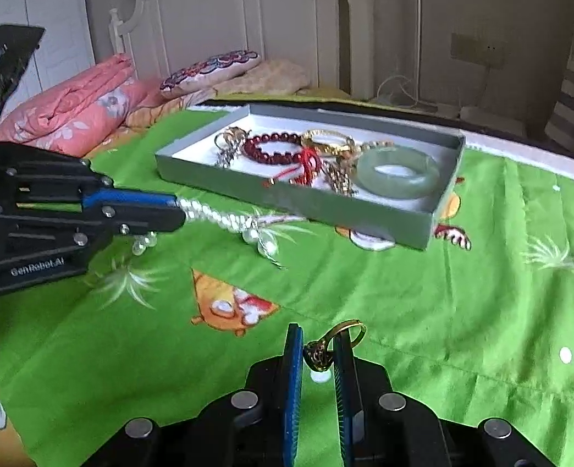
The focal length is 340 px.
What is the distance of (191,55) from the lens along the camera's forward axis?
1.428 meters

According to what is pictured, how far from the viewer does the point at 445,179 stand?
0.280m

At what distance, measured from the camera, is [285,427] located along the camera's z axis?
7.3 centimetres

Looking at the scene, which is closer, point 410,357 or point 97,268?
point 410,357

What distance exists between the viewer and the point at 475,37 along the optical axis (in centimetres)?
80.9

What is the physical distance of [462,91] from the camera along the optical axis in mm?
932

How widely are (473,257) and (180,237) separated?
0.231 metres

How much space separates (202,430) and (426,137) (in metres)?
0.361

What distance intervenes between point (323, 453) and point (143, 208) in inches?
6.12

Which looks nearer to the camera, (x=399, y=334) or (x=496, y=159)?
(x=399, y=334)

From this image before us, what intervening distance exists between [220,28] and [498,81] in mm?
1120

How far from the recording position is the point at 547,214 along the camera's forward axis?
0.251 meters

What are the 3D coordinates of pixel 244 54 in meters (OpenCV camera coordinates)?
(-0.162, -0.646, 1.096)

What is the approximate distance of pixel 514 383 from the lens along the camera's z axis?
0.448 feet

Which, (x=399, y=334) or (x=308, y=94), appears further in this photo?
(x=308, y=94)

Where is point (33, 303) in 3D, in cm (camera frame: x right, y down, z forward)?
(-22.3, 5.6, 22.9)

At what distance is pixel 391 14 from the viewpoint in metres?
0.913

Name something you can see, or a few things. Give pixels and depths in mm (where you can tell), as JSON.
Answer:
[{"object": "green bed cover", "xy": [508, 286], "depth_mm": 191}, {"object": "grey tray", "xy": [416, 227], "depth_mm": 221}, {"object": "gold ring", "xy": [318, 355]}, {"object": "pale green bangle", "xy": [398, 173]}, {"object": "dark red bead bracelet", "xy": [271, 146]}]
